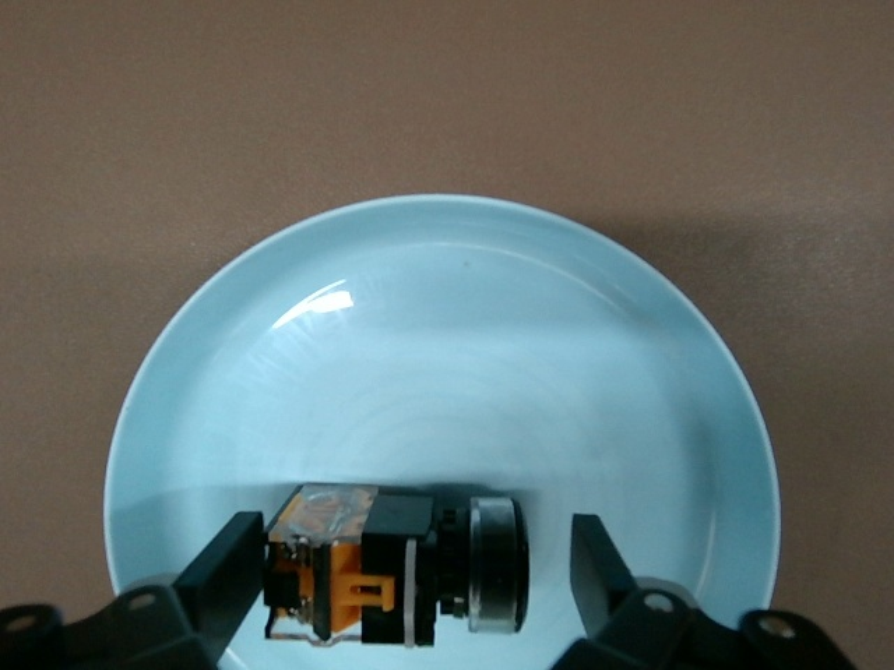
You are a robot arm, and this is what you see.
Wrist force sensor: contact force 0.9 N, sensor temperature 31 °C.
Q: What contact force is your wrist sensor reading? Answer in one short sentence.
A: My wrist sensor reads a contact force of 0.9 N.
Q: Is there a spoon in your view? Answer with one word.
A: No
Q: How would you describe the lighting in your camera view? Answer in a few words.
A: Dim, with a bright reflection.
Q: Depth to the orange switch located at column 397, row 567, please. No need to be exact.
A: 13 centimeters
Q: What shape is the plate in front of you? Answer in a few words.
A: Round.
